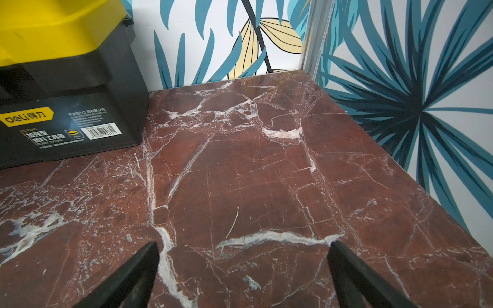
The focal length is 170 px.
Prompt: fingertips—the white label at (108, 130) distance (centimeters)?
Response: 24.3

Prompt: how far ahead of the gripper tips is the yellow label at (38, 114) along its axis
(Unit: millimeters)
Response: 134

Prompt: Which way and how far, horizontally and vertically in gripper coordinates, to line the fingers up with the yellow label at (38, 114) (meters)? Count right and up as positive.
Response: [-0.239, 0.034]

